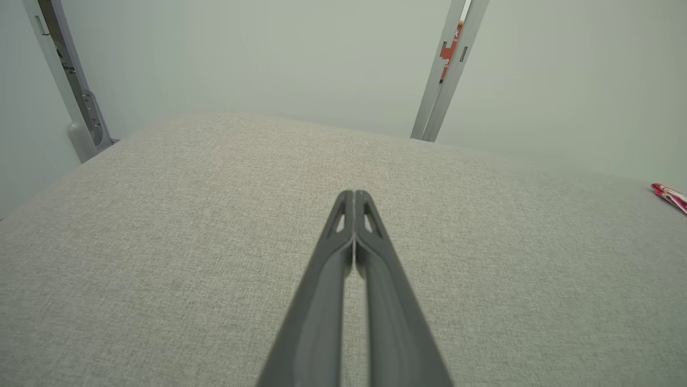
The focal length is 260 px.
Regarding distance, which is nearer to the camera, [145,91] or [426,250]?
[426,250]

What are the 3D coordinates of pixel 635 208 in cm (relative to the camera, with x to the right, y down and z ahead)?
(44.0, 3.5, 37.1)

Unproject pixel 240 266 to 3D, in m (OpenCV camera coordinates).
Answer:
(-0.083, 0.066, 0.212)

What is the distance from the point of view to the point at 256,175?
304 mm

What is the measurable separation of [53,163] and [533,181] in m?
0.934

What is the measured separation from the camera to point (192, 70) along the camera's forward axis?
70.5cm

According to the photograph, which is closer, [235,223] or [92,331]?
[92,331]

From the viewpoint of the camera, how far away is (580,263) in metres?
0.257

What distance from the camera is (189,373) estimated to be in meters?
0.156

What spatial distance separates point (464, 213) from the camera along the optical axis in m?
0.295

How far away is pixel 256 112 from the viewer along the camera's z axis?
763 mm

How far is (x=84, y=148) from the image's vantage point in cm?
60.7

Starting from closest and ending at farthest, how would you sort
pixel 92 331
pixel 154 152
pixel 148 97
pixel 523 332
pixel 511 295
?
1. pixel 92 331
2. pixel 523 332
3. pixel 511 295
4. pixel 154 152
5. pixel 148 97

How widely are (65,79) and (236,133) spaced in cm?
49.8

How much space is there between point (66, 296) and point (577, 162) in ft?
3.599

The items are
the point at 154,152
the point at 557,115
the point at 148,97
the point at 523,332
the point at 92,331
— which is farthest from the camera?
the point at 148,97

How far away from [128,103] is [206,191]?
0.753 metres

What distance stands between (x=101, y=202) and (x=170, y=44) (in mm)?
609

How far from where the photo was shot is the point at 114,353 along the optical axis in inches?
6.17

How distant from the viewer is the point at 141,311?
177mm

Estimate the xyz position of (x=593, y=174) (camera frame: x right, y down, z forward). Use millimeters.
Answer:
(462, -20, 466)

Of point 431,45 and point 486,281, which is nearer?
point 486,281
